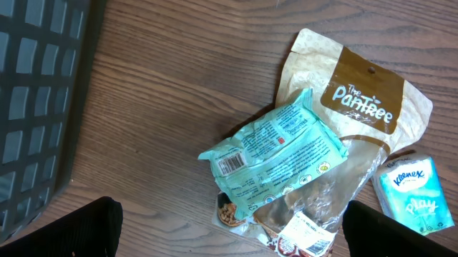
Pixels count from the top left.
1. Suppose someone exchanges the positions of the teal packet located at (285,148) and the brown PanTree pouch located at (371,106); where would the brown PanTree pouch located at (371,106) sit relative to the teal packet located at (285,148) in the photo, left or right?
left
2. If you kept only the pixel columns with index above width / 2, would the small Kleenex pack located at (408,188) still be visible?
yes
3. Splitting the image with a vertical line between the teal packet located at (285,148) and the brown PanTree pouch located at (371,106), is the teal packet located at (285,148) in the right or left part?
left
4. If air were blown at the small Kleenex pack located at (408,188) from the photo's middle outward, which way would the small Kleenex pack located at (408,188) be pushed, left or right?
right
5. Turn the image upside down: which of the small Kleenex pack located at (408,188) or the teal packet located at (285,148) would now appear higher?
the small Kleenex pack
